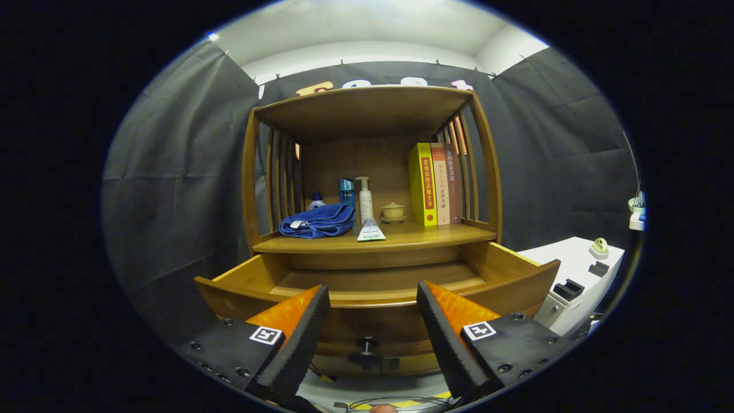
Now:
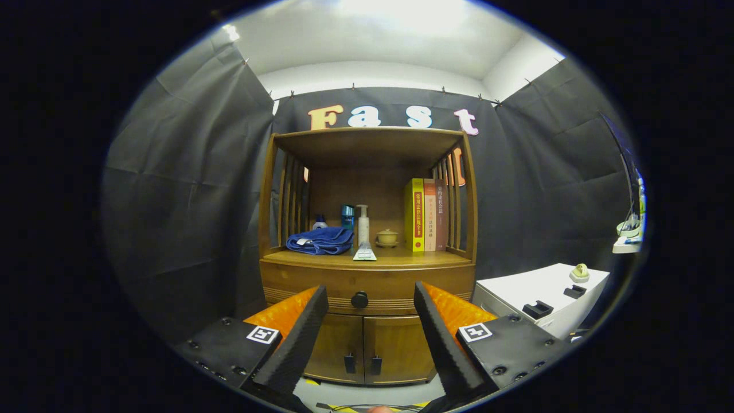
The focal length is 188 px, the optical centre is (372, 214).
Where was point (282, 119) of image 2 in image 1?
[269, 101]
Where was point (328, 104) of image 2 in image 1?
[316, 82]
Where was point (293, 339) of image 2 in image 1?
on the gripper
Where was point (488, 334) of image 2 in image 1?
on the gripper
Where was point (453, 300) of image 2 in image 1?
on the gripper
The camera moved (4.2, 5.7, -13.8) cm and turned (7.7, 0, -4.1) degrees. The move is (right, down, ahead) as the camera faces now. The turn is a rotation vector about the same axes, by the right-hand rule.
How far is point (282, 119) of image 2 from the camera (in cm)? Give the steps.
Same point in image 1: (269, 101)
Lens distortion: too large to triangulate
Depth ~ 123.8 cm
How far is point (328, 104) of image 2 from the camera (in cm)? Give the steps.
Same point in image 1: (316, 82)
Lens distortion: too large to triangulate
Depth ~ 123.1 cm
